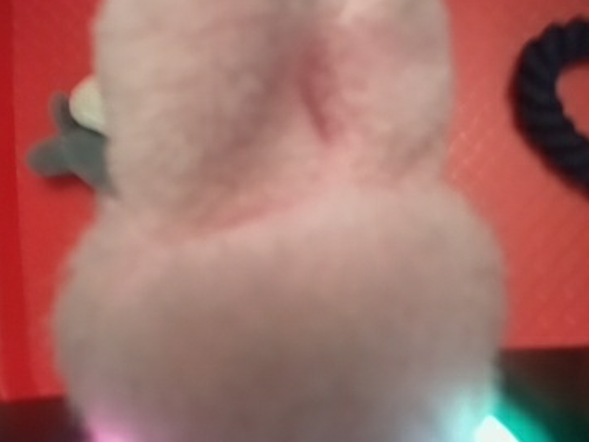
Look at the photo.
I'm wondering how far the spot at pixel (10,103) is from the spot at pixel (499,48).
1) 236 millimeters
2) 341 millimeters
1
Quick one: depth of the spot at pixel (499,48)?
1) 242 millimeters
2) 117 millimeters
1
Is the spot at pixel (522,317) nearer to the camera than the spot at pixel (10,103), or the other way round?
1) the spot at pixel (10,103)
2) the spot at pixel (522,317)
2
Camera-to-spot at pixel (477,25) range?
1) 125 millimeters
2) 244 millimeters
3) 65 millimeters
2
